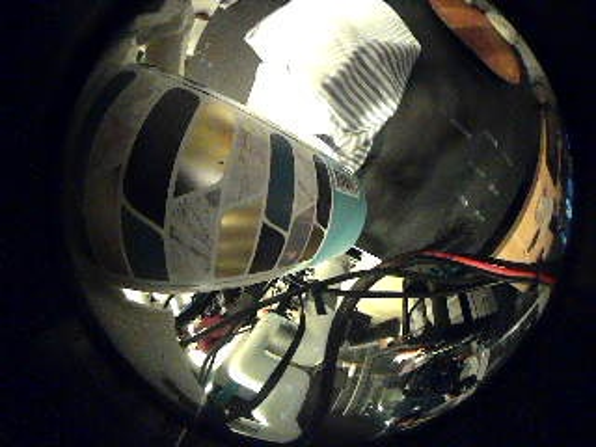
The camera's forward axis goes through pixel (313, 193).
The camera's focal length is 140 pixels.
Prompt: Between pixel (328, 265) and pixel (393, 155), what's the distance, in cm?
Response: approximately 34.2 cm

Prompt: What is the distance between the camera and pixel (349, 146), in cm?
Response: approximately 18.6 cm

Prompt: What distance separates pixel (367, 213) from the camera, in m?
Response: approximately 0.269 m

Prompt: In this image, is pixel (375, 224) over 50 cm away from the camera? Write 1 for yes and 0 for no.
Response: 0

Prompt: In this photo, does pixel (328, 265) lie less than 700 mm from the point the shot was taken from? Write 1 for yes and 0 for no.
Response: 1

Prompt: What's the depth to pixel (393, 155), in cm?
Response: approximately 22.0 cm

